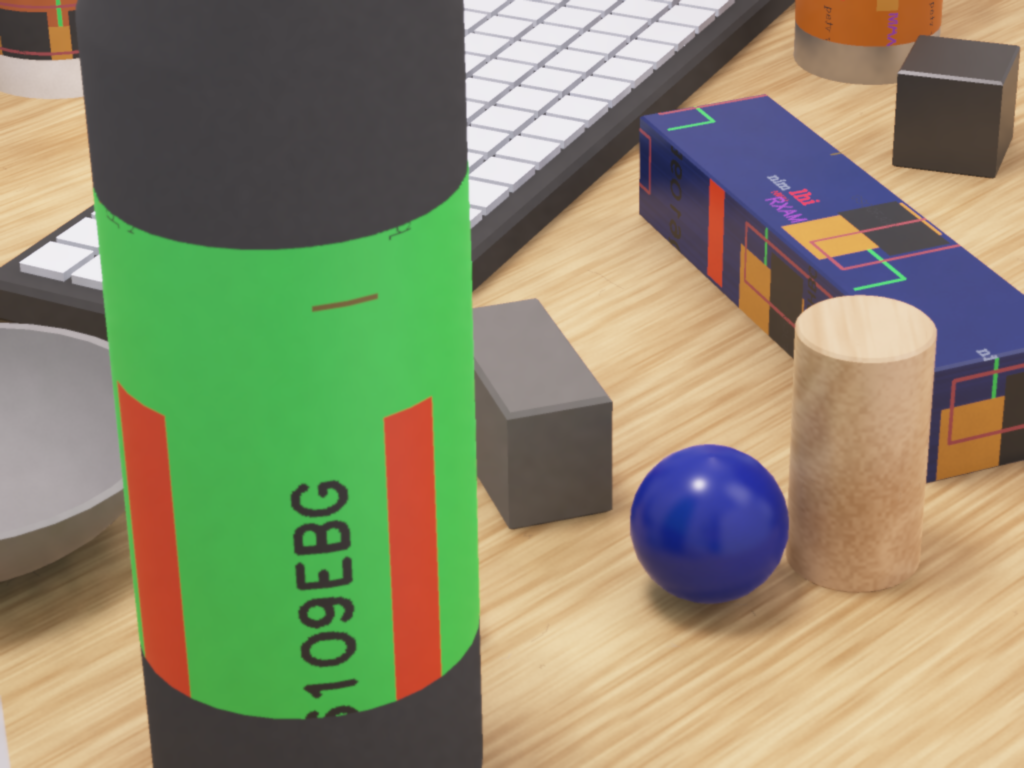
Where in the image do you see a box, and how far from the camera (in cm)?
(833,241), 75.0 cm

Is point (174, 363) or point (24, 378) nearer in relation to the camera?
point (174, 363)

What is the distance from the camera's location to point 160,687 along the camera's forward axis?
1.842ft

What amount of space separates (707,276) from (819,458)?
6.94 inches

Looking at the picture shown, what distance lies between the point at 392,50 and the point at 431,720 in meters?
0.156

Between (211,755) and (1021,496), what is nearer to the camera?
(211,755)

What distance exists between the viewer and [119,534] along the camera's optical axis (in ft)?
2.245

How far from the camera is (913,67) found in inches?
34.06

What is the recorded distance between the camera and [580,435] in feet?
2.213

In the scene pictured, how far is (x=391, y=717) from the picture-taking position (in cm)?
55.2

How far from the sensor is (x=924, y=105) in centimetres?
86.5

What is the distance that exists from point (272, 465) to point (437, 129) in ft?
0.246

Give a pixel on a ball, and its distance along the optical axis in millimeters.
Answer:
(709,524), 627 millimeters

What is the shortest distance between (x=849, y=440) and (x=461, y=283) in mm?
147

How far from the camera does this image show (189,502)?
0.526m

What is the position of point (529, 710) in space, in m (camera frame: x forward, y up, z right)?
(0.614, -0.077, 0.004)

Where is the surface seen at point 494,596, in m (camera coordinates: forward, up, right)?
(0.656, -0.054, -0.004)

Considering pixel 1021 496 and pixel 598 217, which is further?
pixel 598 217

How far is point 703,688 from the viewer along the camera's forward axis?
2.035 feet
